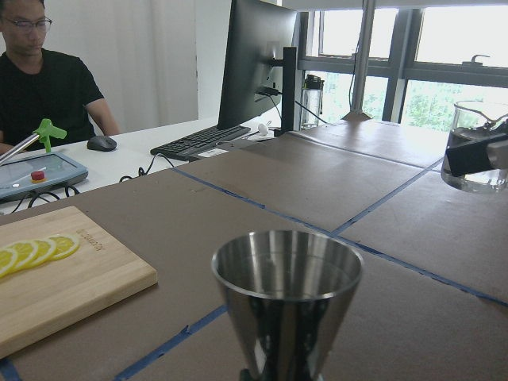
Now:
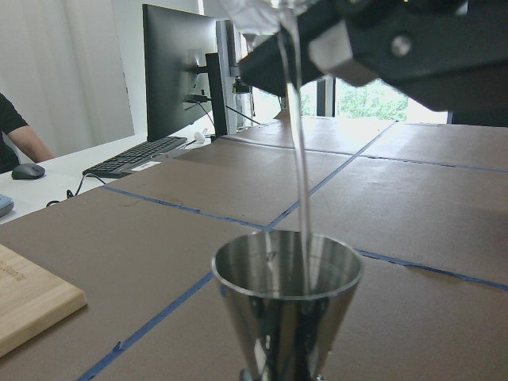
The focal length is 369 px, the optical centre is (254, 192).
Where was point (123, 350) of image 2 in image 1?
[190, 334]
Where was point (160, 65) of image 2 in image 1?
[239, 56]
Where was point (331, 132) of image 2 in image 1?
[401, 140]
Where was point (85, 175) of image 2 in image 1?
[155, 154]
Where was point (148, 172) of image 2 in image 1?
[215, 160]
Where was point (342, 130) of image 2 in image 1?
[412, 140]
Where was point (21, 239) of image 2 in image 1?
[99, 210]
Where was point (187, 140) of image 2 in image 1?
[251, 130]
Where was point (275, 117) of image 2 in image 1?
[343, 118]
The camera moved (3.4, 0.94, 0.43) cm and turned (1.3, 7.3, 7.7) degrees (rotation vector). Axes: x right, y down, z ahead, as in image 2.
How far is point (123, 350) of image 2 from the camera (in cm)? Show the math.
Same point in image 1: (190, 334)
Lens distortion: small
With the camera's turn undone = (190, 334) rotated by (-1.3, -7.3, -7.7) degrees = (161, 359)
Shift in x = 161 - 123 = 38 px
Pixels from centre = 161 - 254 = -93 px
Depth = (focal length * move right - pixels from centre * move ahead) / shift = (369 * 3.4 - (-93) * 0.43) / 38 = (1254.6 - (-39.99)) / 38 = 1294.59 / 38 = 34.1 cm
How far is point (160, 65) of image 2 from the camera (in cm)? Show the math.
Same point in image 1: (239, 56)
Lens distortion: small
With the camera's turn undone = (239, 56) rotated by (-1.3, -7.3, -7.7) degrees = (174, 70)
Shift in x = 174 - 160 = 14 px
Pixels from centre = 174 - 254 = -80 px
Depth = (focal length * move right - pixels from centre * move ahead) / shift = (369 * 3.4 - (-80) * 0.43) / 14 = (1254.6 - (-34.4)) / 14 = 1289 / 14 = 92.1 cm
